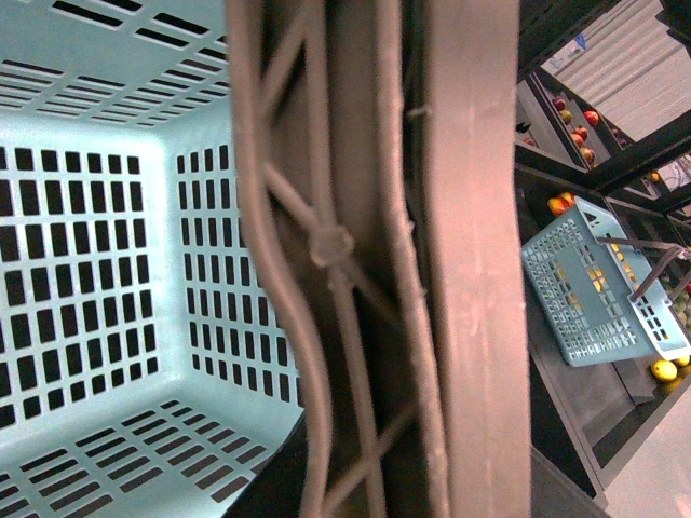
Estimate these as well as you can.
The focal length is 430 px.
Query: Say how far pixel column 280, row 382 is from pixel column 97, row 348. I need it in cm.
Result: 12.9 cm
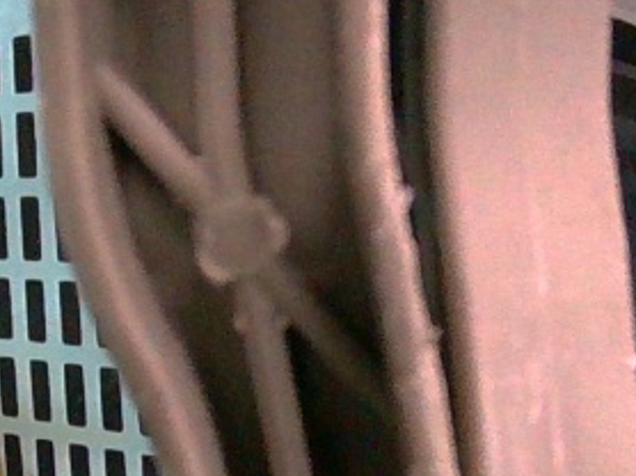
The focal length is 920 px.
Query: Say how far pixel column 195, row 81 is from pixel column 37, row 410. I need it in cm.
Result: 24.7 cm
